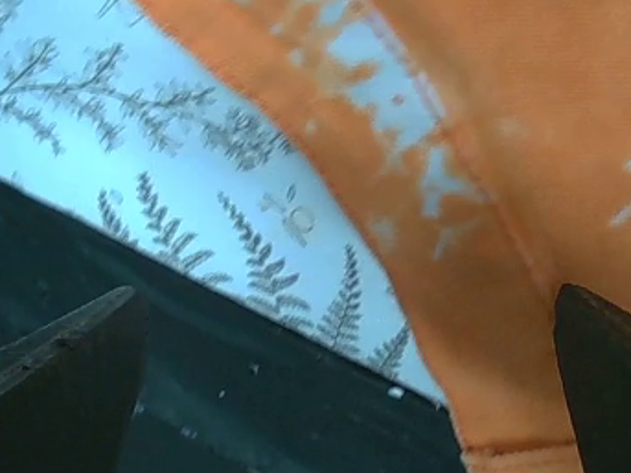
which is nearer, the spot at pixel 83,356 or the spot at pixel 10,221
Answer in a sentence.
That's the spot at pixel 83,356.

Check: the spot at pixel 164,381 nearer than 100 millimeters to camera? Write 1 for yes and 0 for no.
0

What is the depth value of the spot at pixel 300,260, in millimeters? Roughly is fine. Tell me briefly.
Estimated at 219 millimeters.

